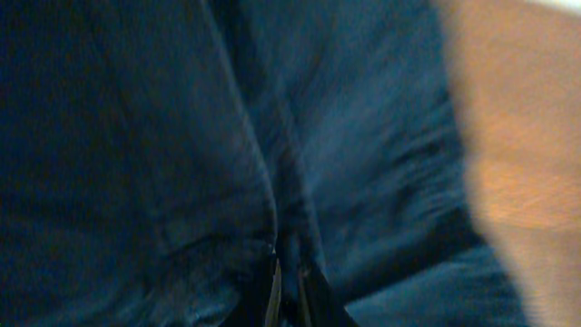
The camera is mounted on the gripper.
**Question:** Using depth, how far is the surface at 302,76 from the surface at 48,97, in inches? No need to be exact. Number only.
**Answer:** 5

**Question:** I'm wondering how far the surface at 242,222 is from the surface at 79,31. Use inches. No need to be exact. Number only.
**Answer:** 5

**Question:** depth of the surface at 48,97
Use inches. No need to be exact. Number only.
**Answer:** 6

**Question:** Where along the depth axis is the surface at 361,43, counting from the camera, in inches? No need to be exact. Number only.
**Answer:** 7

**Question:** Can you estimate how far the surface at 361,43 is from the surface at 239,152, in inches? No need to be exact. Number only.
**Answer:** 4

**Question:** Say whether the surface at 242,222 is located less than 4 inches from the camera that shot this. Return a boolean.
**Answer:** False

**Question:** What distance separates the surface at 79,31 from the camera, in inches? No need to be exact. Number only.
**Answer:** 6

